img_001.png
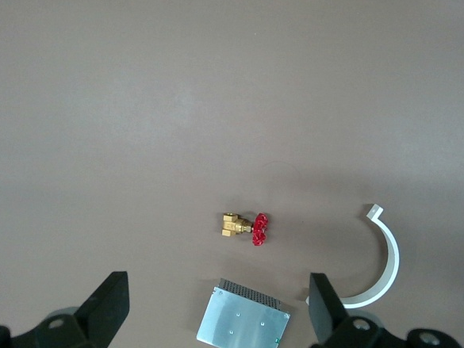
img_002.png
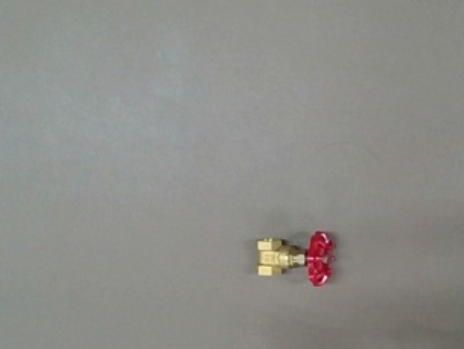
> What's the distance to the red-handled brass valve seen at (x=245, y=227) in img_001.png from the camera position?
49.6 cm.
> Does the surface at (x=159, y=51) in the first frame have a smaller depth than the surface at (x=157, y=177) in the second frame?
Yes.
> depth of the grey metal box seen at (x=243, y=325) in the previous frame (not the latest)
49.5 cm.
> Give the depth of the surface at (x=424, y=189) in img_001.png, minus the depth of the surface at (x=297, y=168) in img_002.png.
-9.2 cm.
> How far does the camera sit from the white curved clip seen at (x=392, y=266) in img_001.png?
48.4 cm.
